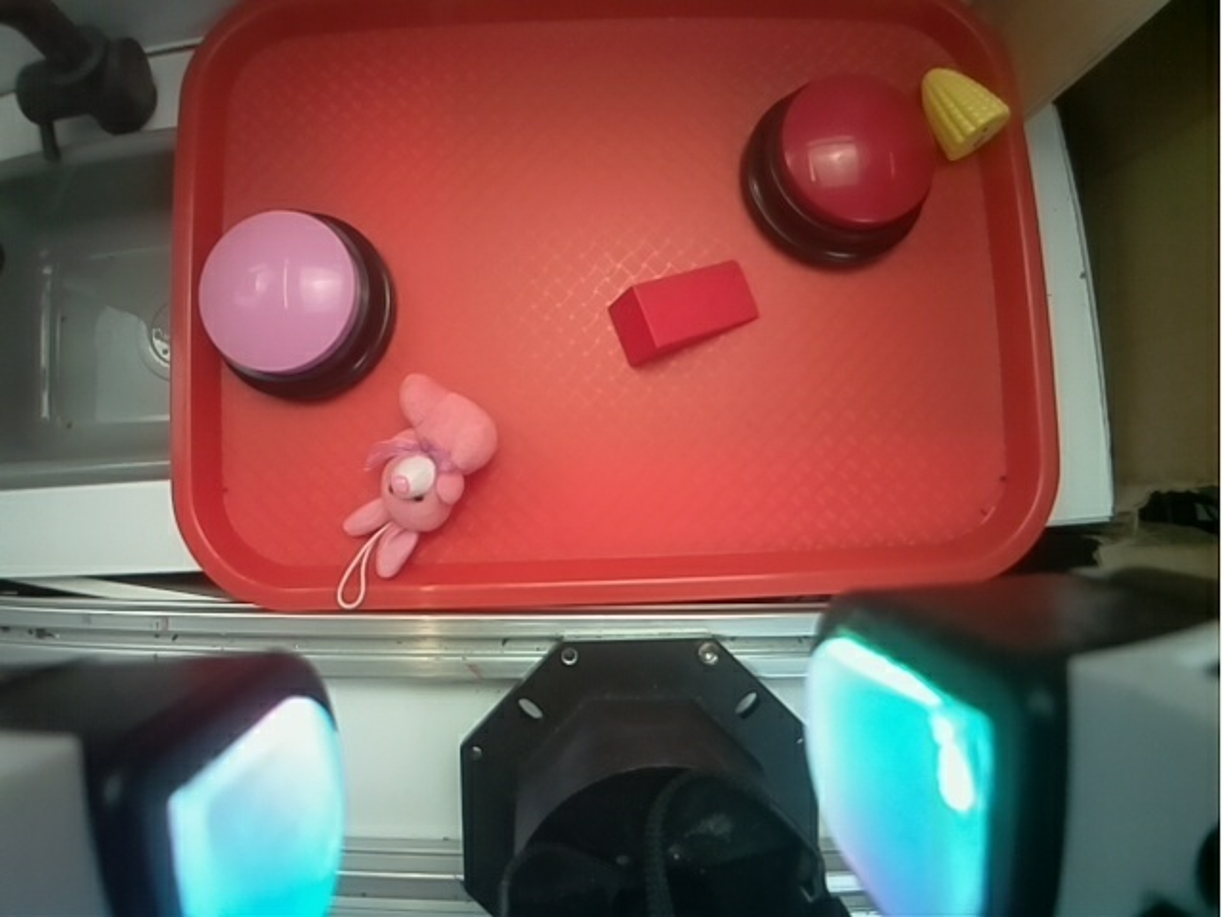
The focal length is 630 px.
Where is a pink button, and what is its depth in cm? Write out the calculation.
Pixel: (281, 276)
Edges: (271, 373), (289, 212)
Span in the image = √((289 − 271)² + (373 − 212)²) = 162 px
Actual span ≈ 7.0 cm
Depth = focal length × actual span / span in the image = 630 × 7.0 / 162 = 27.2 cm
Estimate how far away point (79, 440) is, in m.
0.288
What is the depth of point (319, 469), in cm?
29.0
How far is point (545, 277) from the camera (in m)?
0.297
